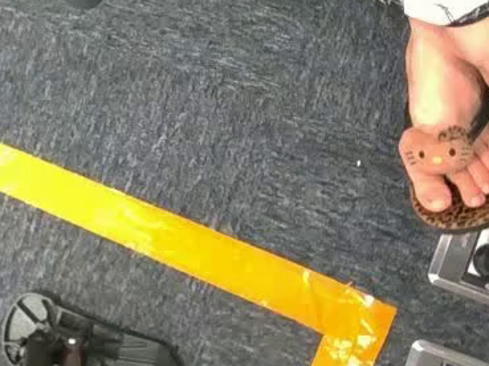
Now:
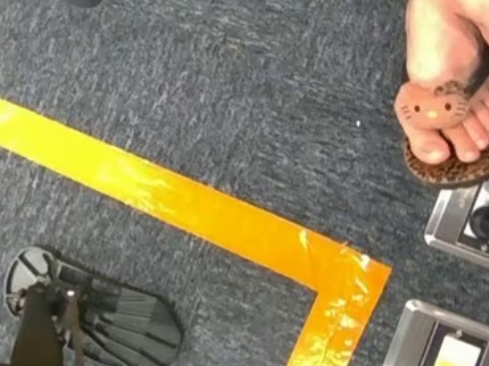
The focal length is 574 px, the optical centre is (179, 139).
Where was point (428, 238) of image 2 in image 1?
[432, 277]
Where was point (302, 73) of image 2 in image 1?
[301, 113]
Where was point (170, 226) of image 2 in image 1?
[171, 268]
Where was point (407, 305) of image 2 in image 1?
[414, 346]
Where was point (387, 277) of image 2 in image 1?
[393, 318]
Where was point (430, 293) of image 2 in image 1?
[436, 333]
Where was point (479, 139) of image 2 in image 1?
[484, 184]
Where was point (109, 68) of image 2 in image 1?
[106, 110]
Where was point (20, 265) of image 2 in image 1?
[18, 312]
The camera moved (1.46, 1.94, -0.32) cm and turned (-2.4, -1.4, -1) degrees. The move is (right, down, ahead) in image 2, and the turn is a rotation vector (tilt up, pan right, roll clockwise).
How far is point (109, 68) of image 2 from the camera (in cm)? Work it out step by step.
Same point in image 1: (106, 110)
Lens distortion: small
Without the rotation = (106, 110) rotated by (2.4, 1.4, 1) degrees = (121, 85)
Parallax in y = 85 − 68 = 17 px
Pixels from centre = 85 − 139 = -54 px
Depth = (focal length × move down − pixels from centre × move ahead) ÷ parallax = (574 × 1.94 − (-54) × (-0.32)) ÷ 17 = (1113.56 − 17.28) ÷ 17 = 1096.28 ÷ 17 = 64.5 cm
